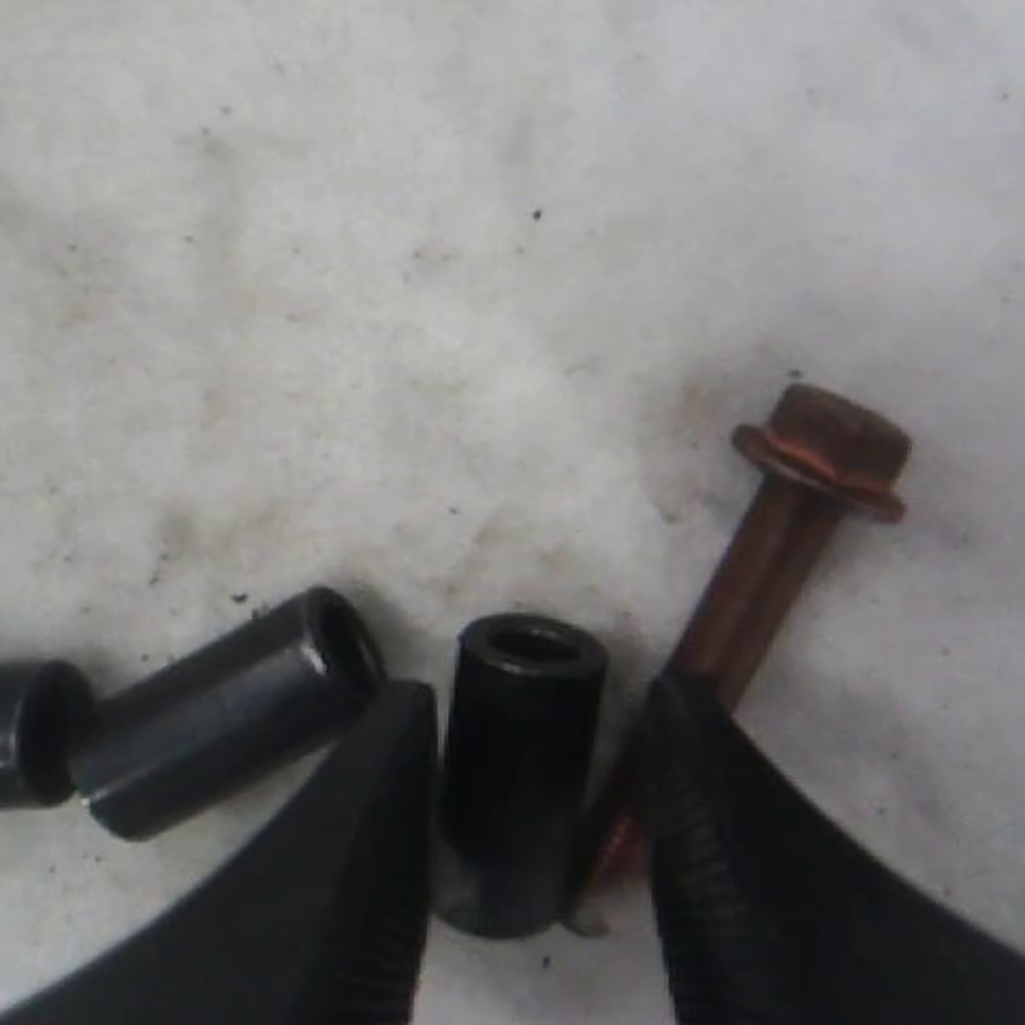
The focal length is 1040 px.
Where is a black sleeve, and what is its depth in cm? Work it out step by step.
Position in the image: (519, 761)
Opposite edges: (499, 937), (537, 615)
Span in pixels = √((537 − 499)² + (937 − 615)²) = 324 px
Real span ≈ 3.7 cm
Depth = focal length × real span ÷ span in pixels = 1040 × 3.7 ÷ 324 = 11.9 cm
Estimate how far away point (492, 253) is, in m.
0.12
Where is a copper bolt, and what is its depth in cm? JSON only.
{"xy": [791, 534], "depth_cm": 11.7}
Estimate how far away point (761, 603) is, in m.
0.12
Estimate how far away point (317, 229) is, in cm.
12.6
